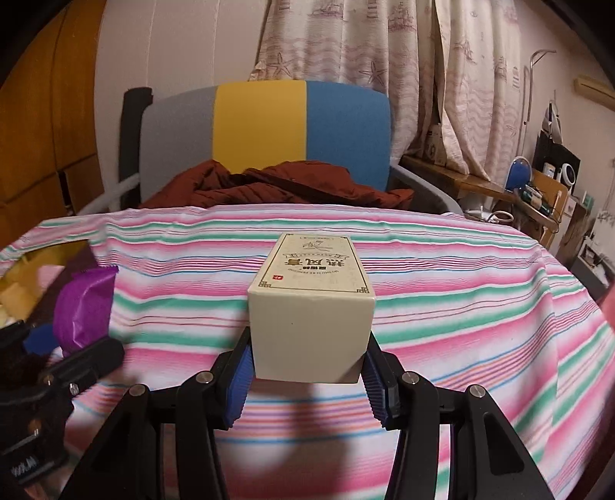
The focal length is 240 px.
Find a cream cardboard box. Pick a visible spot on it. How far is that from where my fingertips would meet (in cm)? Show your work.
Where the fingertips would meet: pixel (308, 334), depth ≈ 12.9 cm
Cream cardboard box: pixel (310, 295), depth ≈ 8.4 cm
Forward = object depth - fingertip depth = 8.4 - 12.9 = -4.5 cm
Right of the fingertips ≈ 0.1 cm
Down from the fingertips ≈ -2.7 cm
Total distance = √(forward² + right² + down²) = √((-4.5)² + 0.1² + (-2.7)²) = 5.2 cm
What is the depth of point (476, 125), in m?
0.880
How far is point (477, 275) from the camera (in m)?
0.280
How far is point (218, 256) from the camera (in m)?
0.276
